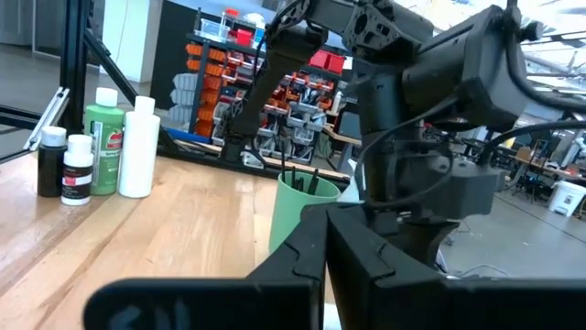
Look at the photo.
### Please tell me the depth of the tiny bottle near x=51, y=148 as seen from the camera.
41.0 centimeters

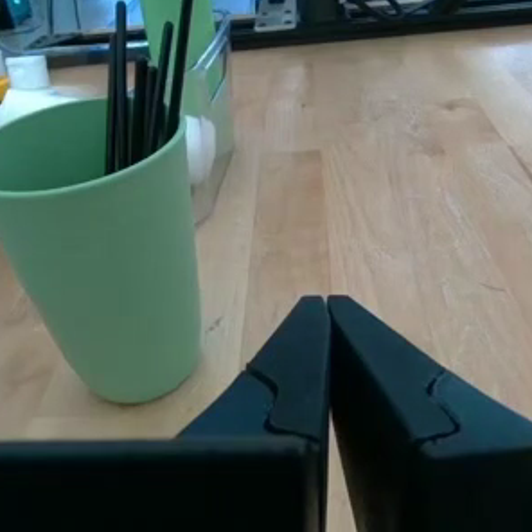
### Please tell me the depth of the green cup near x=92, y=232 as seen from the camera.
21.0 centimeters

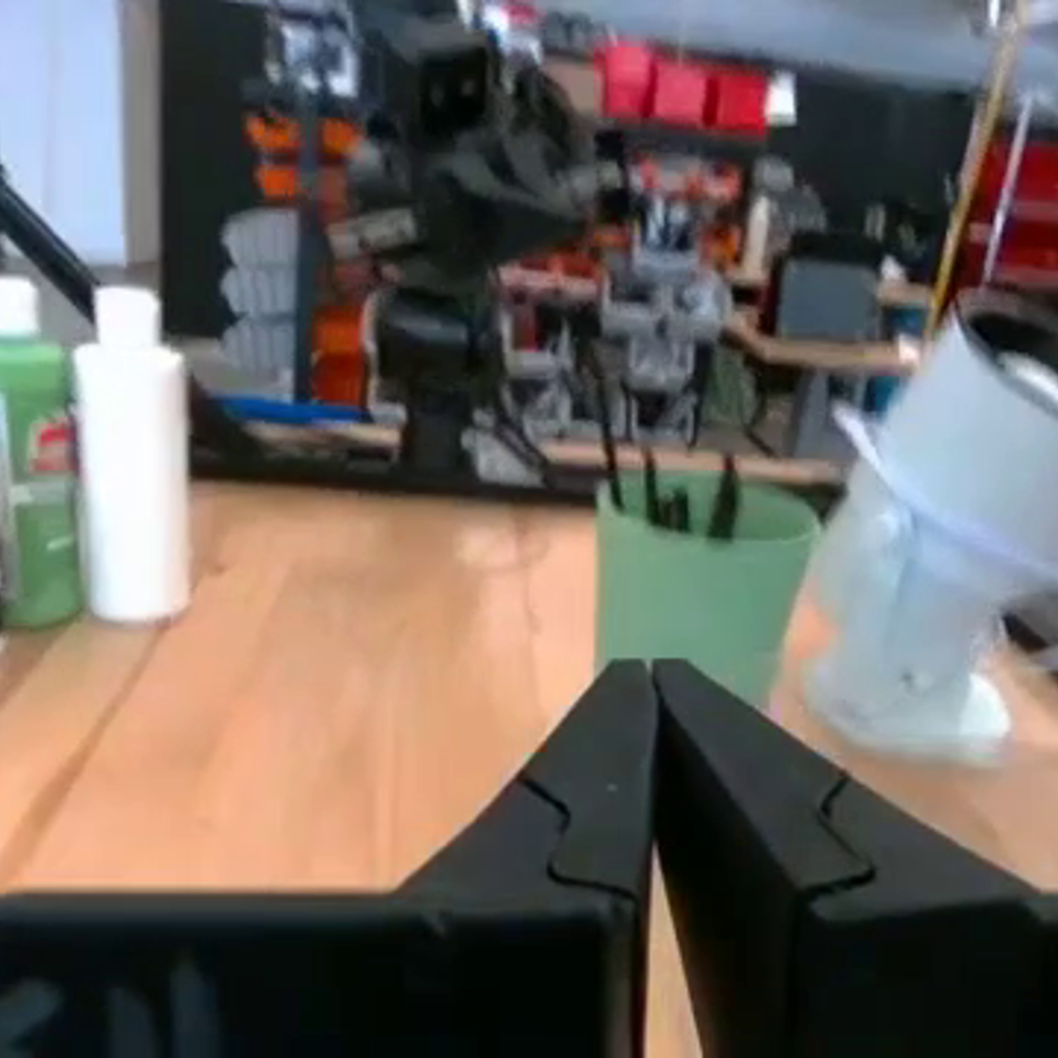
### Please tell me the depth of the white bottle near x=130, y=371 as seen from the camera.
44.0 centimeters

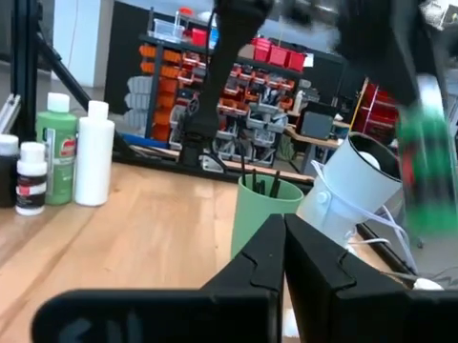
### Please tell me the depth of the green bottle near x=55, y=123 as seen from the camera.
43.4 centimeters

